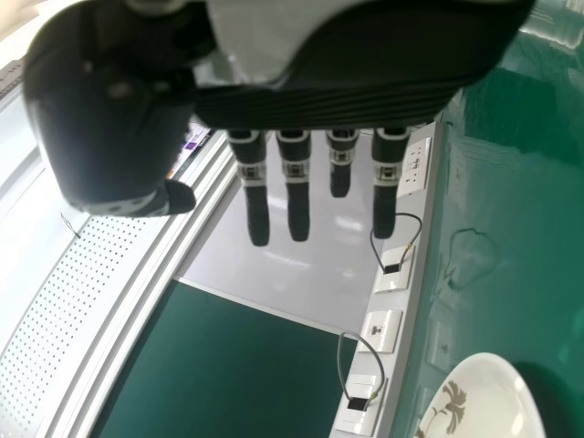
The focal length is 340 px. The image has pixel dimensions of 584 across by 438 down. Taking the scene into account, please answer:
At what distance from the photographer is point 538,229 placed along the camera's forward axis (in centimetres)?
21.6

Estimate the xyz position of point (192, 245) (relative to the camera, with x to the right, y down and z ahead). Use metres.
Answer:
(-0.339, 0.087, 0.891)

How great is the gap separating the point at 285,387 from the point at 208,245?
1.406 ft

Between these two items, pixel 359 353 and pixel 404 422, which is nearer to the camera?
pixel 404 422

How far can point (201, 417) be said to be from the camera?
2.013 feet

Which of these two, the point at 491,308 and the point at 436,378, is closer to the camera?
the point at 491,308

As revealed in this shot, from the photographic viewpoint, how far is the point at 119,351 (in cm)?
68.1

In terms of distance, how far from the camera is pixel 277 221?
94.3 centimetres

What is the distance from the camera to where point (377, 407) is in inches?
21.47

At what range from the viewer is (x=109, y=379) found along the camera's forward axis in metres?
0.635

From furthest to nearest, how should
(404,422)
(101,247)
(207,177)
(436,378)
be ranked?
(207,177)
(101,247)
(404,422)
(436,378)

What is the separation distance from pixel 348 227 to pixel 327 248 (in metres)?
0.089

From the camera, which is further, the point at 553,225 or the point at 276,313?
the point at 276,313

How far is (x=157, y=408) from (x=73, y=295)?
39.9 cm

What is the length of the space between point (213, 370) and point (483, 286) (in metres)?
0.597

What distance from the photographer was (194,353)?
0.700 metres

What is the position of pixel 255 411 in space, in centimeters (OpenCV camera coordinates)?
(-12.9, 40.8, 62.8)

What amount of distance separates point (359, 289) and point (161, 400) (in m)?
0.525

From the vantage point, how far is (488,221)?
355 millimetres

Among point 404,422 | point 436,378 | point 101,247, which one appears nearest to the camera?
point 436,378

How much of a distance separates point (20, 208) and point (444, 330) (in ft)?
3.174

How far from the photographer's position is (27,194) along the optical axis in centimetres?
68.0

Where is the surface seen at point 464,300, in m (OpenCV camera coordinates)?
(0.175, 0.103, 0.378)
